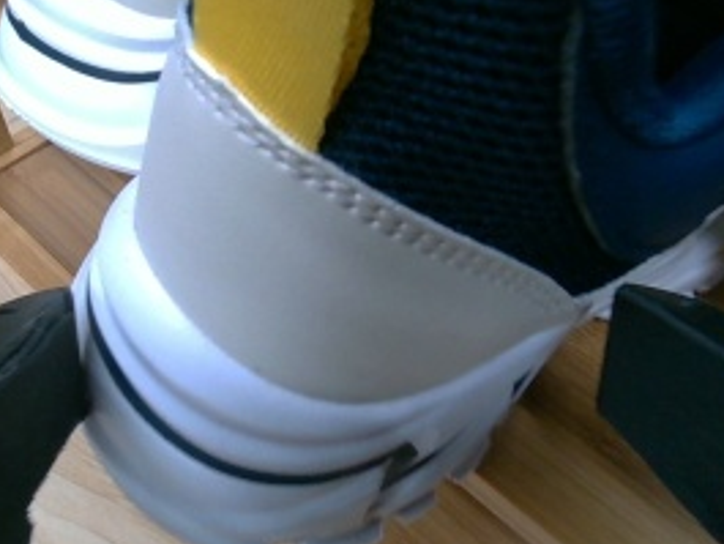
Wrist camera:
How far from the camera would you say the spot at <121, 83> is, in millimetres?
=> Around 127 millimetres.
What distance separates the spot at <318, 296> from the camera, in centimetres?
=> Estimated at 7.2 centimetres.
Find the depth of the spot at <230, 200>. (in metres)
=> 0.068 metres from the camera.
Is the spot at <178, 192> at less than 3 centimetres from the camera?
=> no
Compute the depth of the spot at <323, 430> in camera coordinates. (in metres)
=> Depth: 0.085 metres.
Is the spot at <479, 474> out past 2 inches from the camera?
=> yes
